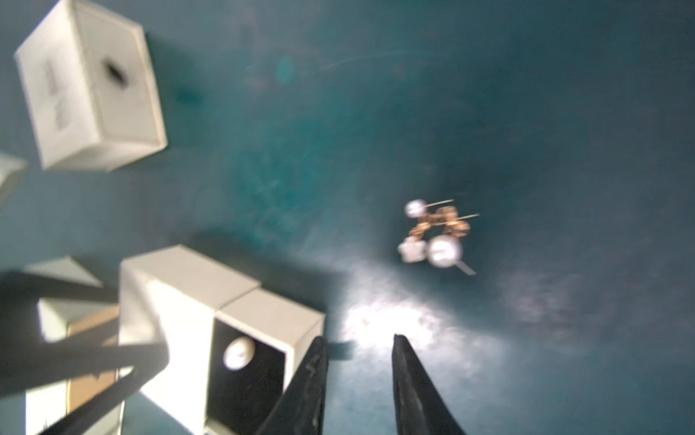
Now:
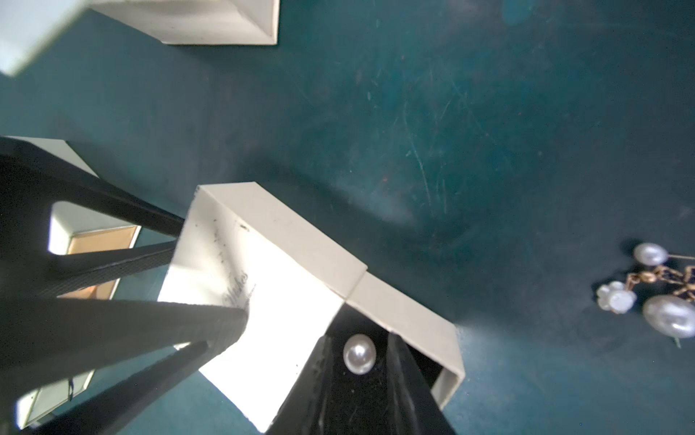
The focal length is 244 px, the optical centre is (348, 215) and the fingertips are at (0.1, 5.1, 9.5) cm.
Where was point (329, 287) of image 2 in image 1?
[207, 305]
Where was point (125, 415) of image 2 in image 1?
[83, 418]
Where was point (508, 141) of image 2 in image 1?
[309, 160]
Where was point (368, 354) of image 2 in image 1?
[243, 352]
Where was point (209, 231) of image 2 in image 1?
[132, 291]
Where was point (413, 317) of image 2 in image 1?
[279, 315]
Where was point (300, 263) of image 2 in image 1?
[188, 291]
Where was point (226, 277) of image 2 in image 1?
[149, 322]
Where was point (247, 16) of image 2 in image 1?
[133, 140]
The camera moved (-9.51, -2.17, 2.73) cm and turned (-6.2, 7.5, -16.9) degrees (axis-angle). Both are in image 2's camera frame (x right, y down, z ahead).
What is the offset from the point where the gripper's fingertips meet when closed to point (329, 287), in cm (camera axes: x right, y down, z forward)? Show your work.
Match in image 1: (207, 305)
Lens distortion: small
Corrected for the turn = (207, 305) rotated by (6.2, -7.5, 16.9) degrees = (147, 231)
Disparity in x = 147 − 329 = -182 px
Pixels from centre = 147 − 348 = -201 px
Depth = (focal length × move right − pixels from centre × move ahead) / disparity = (244 × (-9.51) − (-201) × 2.73) / (-182) = (-2320.44 − (-548.73)) / (-182) = -1771.71 / (-182) = 9.7 cm
Right of the camera ≈ -0.7 cm
Down from the camera ≈ 2.7 cm
Offset = (right, down, depth) − fingertips = (-0.7, 2.7, 9.7) − (0.1, 5.1, 9.5) = (-0.8, -2.4, 0.2) cm
Between the fingers? no
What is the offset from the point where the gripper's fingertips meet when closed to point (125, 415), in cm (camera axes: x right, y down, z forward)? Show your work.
Match in image 1: (83, 418)
Lens distortion: small
Corrected for the turn = (83, 418) rotated by (6.2, -7.5, 16.9) degrees = (-28, 312)
Disparity in x = -28 − 125 = -153 px
Pixels from centre = -28 − 348 = -376 px
Depth = (focal length × move right − pixels from centre × move ahead) / disparity = (244 × (-9.51) − (-376) × 2.73) / (-153) = (-2320.44 − (-1026.48)) / (-153) = -1293.96 / (-153) = 8.5 cm
Right of the camera ≈ -7.9 cm
Down from the camera ≈ 6.6 cm
Offset = (right, down, depth) − fingertips = (-7.9, 6.6, 8.5) − (0.1, 5.1, 9.5) = (-8.0, 1.5, -1.0) cm
Between the fingers? no
